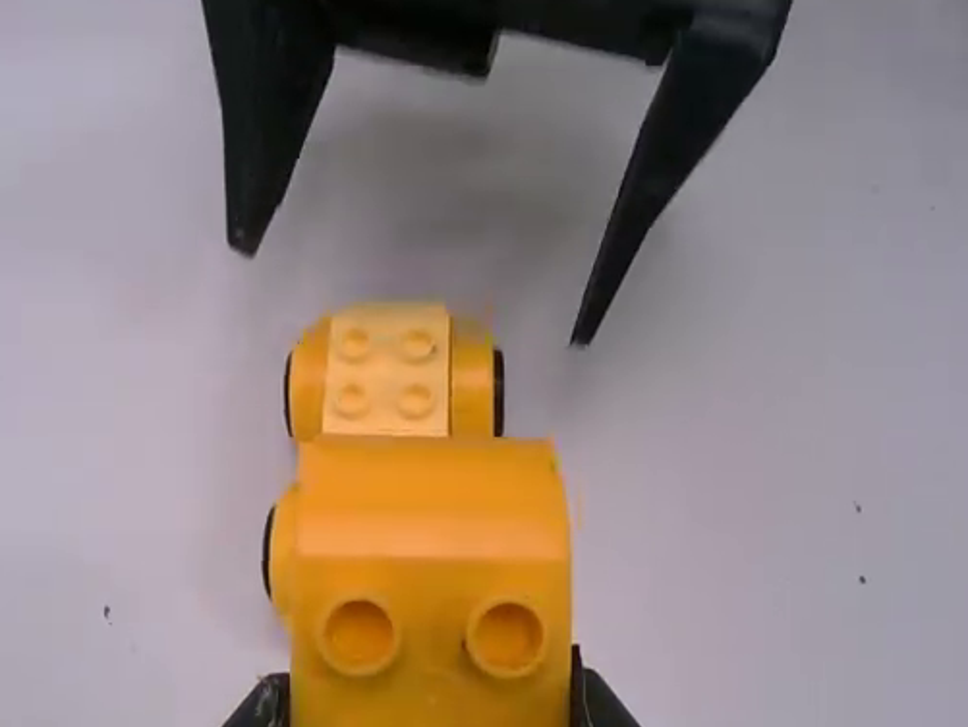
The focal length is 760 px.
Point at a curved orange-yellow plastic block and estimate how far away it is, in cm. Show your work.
Pixel: (420, 548)
Endpoints: (292, 668), (569, 668)
Apparent size = 569 - 292 = 277 px
True size ≈ 3.1 cm
Distance = focal length * true size / apparent size = 760 * 3.1 / 277 = 8.5 cm
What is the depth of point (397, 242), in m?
0.26
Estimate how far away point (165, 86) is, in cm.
30.2
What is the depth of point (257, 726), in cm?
7.7
